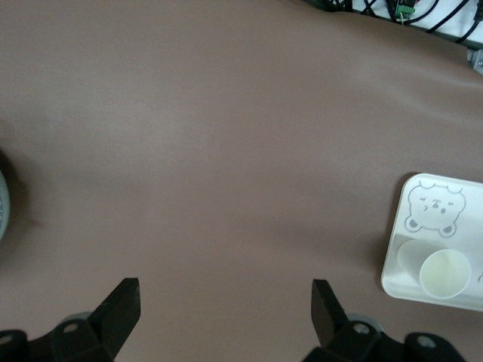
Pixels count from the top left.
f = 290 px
Must the end effector translate rightward to align with the white plastic cup seen at column 441, row 271? Reply YES or NO.

YES.

Forward gap along the tool axis between gripper tips and the white plastic cup seen at column 441, row 271 in cm?

26.4 cm.

